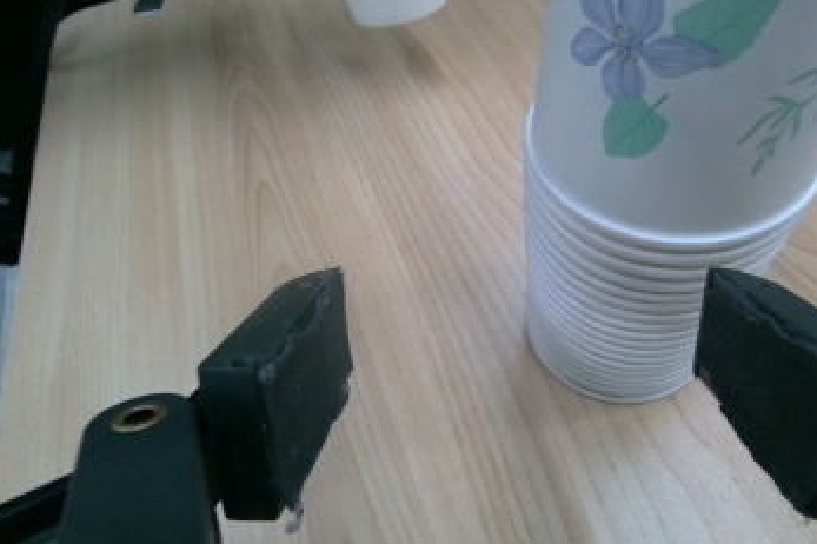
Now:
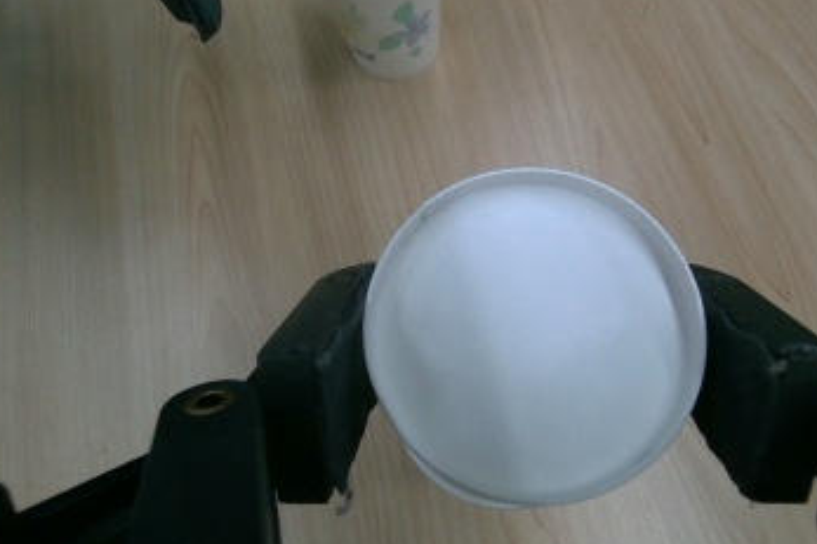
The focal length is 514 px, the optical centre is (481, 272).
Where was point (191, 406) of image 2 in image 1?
on the gripper
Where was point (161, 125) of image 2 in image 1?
[217, 131]
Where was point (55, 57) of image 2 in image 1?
[118, 97]
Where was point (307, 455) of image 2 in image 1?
on the gripper
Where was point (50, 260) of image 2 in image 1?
[103, 255]
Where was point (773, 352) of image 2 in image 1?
on the gripper
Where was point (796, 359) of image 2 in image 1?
on the gripper
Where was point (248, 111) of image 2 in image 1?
[301, 108]
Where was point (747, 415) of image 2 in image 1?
on the gripper
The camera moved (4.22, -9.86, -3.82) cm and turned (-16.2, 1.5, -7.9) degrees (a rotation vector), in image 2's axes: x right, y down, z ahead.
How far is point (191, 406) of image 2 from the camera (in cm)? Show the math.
Match in image 1: it moves with the camera, so can't triangulate
Depth by eye ≈ 6.6 cm
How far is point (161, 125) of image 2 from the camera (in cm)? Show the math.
Match in image 1: (217, 131)
Lens distortion: small
With the camera's turn undone = (217, 131) rotated by (16.2, -1.5, 7.9) degrees = (196, -91)
Disparity in y = -91 - 125 = -216 px
Pixels from centre = -91 - 272 = -363 px
Depth = (focal length × move down - pixels from centre × move ahead) / disparity = (514 × (-9.86) - (-363) × (-3.82)) / (-216) = (-5068.04 - 1386.66) / (-216) = -6454.7 / (-216) = 29.9 cm
